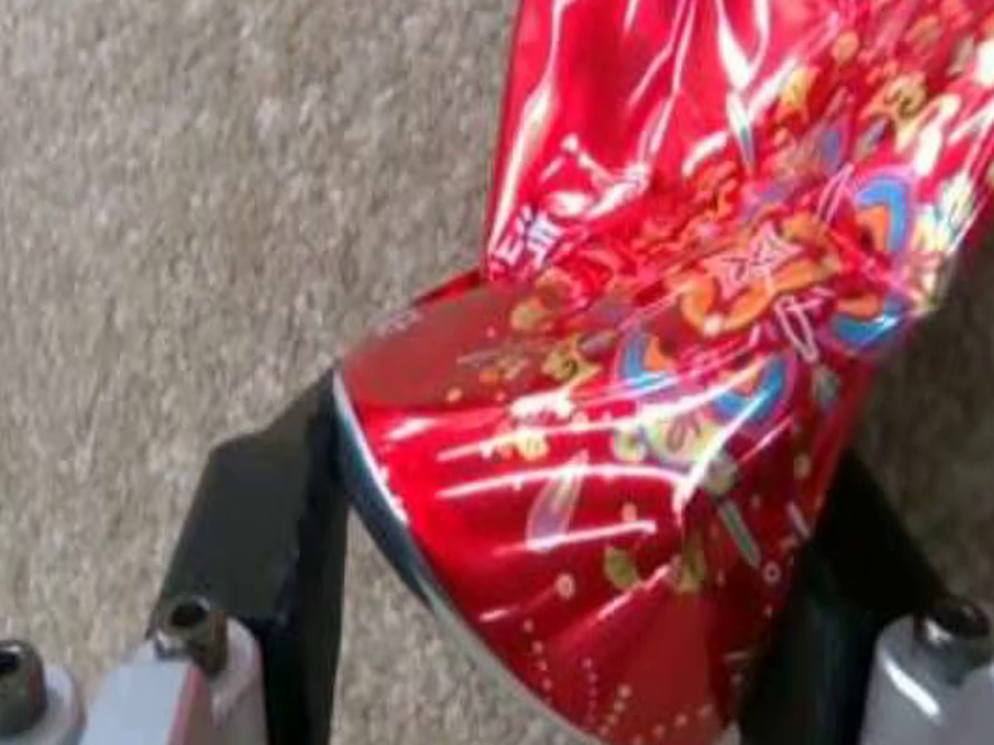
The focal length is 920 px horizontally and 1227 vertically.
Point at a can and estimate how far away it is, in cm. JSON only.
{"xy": [622, 485], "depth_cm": 8.2}
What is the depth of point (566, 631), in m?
0.087
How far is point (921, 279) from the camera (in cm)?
8.3
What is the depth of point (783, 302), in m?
0.084
